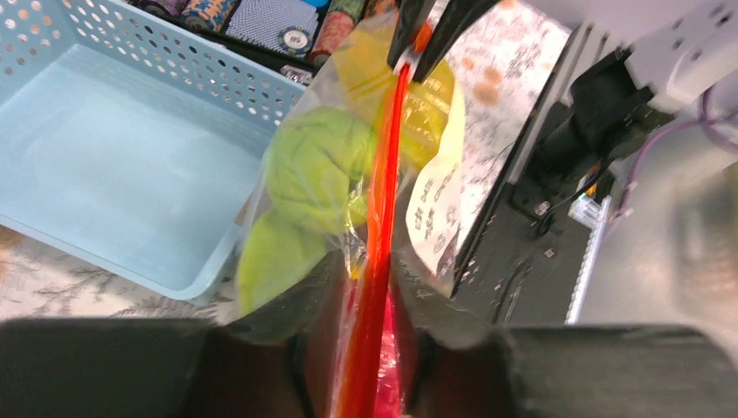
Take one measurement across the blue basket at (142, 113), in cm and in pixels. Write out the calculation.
Actual size: about 21.4 cm
Edges: (62, 249), (162, 22)
Size in the image = sqrt((162 - 62)^2 + (249 - 22)^2) = 248 px
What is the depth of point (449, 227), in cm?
20.9
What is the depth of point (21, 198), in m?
0.327
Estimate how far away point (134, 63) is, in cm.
39.2
